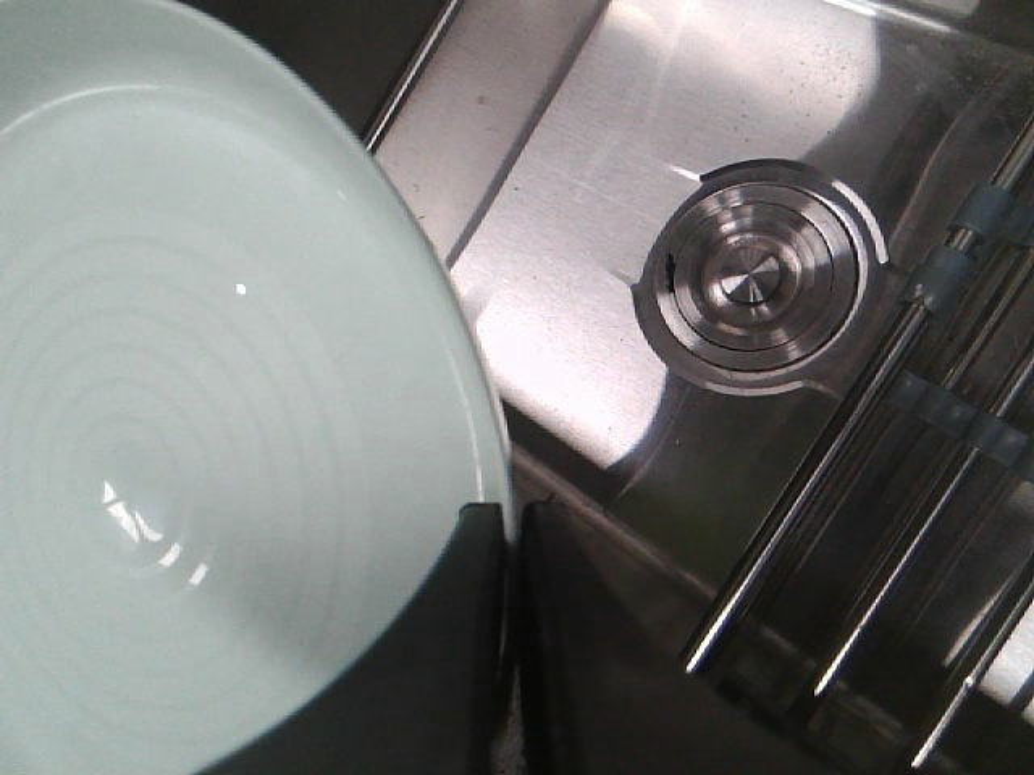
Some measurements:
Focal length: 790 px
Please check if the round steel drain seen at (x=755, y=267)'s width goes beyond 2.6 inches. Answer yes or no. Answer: Yes
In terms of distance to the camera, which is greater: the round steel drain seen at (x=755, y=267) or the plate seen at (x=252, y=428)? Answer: The round steel drain
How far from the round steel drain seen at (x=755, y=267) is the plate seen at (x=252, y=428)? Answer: 14.3 inches
